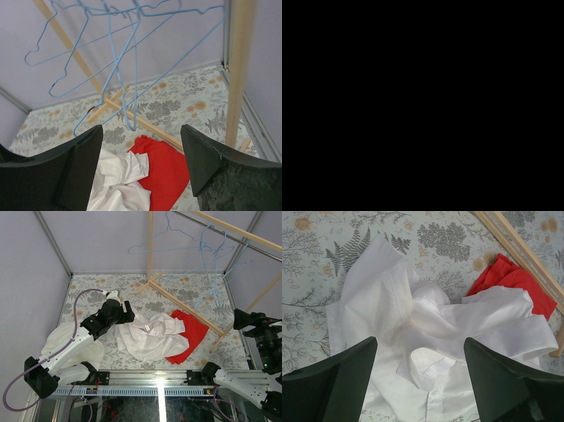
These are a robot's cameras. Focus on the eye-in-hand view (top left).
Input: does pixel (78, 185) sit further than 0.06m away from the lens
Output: Yes
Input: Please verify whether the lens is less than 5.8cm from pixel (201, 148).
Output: No
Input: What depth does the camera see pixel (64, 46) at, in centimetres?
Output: 77.9cm
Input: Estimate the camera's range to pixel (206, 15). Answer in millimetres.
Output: 685mm
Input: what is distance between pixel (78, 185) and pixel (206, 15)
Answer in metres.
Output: 0.777m
